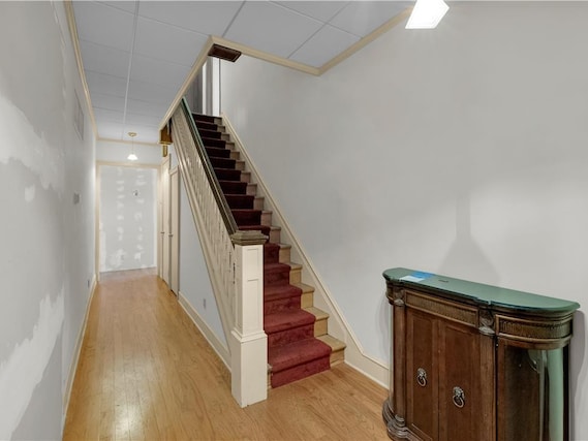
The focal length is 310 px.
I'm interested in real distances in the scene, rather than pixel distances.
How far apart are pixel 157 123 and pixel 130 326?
299cm

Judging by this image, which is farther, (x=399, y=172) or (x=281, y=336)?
(x=281, y=336)

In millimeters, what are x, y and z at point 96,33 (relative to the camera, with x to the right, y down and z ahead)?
(-1477, -1405, 2383)

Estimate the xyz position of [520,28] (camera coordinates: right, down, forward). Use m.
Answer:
(1.17, -0.99, 1.55)

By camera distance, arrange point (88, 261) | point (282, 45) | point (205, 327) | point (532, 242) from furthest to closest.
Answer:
point (88, 261) → point (205, 327) → point (282, 45) → point (532, 242)

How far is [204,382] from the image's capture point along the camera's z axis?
8.14 ft

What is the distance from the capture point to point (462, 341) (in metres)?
1.54

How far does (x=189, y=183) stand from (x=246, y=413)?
2.64 meters

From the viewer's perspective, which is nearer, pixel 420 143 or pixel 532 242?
pixel 532 242

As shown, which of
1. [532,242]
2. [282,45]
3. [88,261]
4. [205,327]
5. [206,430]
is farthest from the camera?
[88,261]

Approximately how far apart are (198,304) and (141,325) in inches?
28.6

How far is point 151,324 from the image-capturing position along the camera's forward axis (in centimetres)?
377

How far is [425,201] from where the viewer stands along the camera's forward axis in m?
2.06

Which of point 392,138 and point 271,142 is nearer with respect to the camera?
point 392,138

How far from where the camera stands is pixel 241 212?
12.2 feet

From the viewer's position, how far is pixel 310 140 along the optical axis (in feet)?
10.4

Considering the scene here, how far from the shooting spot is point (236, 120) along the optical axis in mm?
5068

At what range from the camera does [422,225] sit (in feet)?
6.86

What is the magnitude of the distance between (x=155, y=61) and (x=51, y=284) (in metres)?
2.06

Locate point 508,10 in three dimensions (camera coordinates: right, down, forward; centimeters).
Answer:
(114, -111, 159)

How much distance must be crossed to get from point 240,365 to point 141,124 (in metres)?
4.26

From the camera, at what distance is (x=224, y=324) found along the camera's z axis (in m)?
2.65

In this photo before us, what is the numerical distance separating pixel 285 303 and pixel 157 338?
1.52 meters
